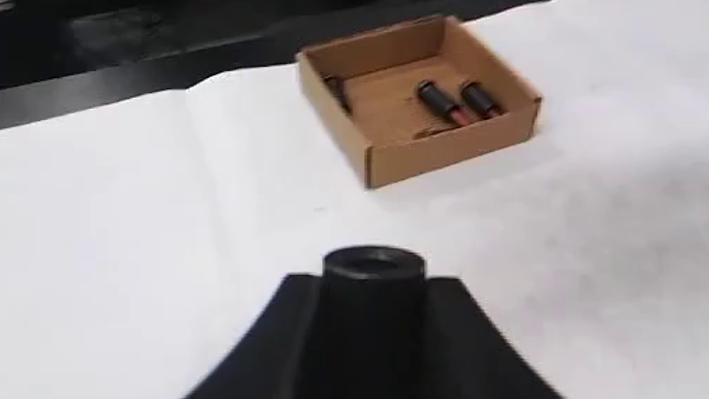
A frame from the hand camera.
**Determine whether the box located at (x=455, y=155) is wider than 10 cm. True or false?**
true

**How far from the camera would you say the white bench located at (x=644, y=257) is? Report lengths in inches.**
about 18.4 in

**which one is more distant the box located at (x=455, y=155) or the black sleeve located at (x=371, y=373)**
the box

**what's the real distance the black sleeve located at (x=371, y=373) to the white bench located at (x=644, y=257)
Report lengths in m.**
about 0.409 m

